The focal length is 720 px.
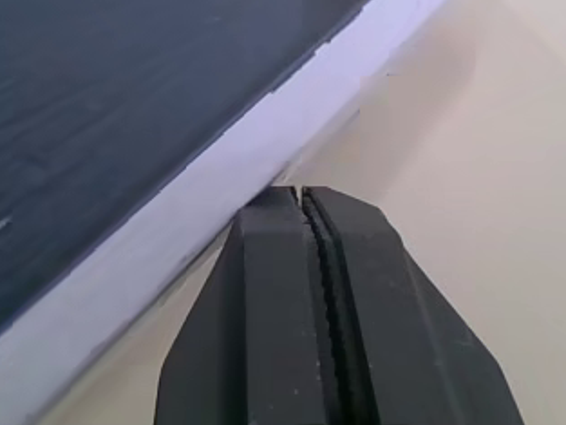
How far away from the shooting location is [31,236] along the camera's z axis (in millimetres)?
82

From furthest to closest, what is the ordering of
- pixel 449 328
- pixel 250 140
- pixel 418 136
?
pixel 418 136 > pixel 250 140 > pixel 449 328

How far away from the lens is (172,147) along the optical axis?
92 mm

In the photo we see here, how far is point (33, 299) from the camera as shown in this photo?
80 mm

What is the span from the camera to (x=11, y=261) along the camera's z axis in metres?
0.080

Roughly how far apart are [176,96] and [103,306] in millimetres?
30

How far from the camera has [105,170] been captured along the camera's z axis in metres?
0.088

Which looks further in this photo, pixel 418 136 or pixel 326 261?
pixel 418 136

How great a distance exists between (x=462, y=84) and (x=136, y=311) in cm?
13.9

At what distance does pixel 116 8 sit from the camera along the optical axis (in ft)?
0.324

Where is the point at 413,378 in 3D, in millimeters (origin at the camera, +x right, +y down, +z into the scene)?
(11, 14, 64)

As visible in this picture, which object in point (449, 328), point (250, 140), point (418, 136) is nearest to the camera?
point (449, 328)

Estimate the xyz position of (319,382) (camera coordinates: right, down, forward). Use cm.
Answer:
(0.3, 1.4, 6.2)

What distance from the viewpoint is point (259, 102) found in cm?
9.9

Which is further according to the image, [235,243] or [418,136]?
[418,136]

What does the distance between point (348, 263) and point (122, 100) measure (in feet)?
0.128

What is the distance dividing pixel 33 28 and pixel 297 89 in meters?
0.037

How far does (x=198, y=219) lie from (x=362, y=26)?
0.042 m

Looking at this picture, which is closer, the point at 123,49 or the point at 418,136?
the point at 123,49

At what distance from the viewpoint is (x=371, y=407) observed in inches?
2.40

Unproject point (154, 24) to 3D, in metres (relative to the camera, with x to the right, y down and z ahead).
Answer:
(-0.018, -0.027, 0.100)

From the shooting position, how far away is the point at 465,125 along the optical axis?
7.56 inches

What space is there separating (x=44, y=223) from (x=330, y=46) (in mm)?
49
